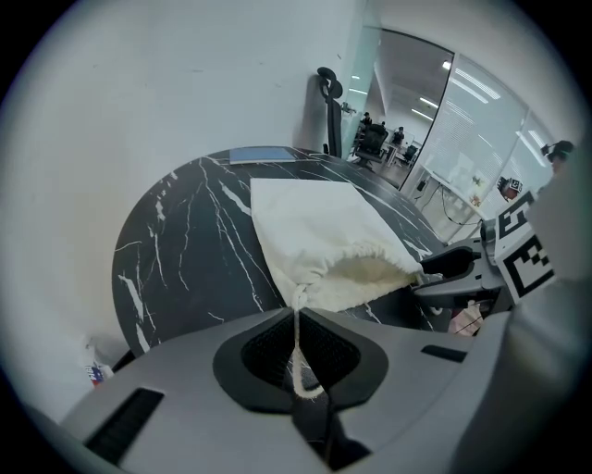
### Is pixel x=402, y=224 in front of pixel x=166, y=231, as seen from the camera?
No

### How far does the camera sit from pixel x=369, y=119 in m? Reply in plain English.
The picture puts pixel x=369, y=119 at a depth of 2.584 m.

### the depth at pixel x=311, y=316 in m? Reply in plain English.
The distance from the camera to pixel x=311, y=316 is 0.089 m.

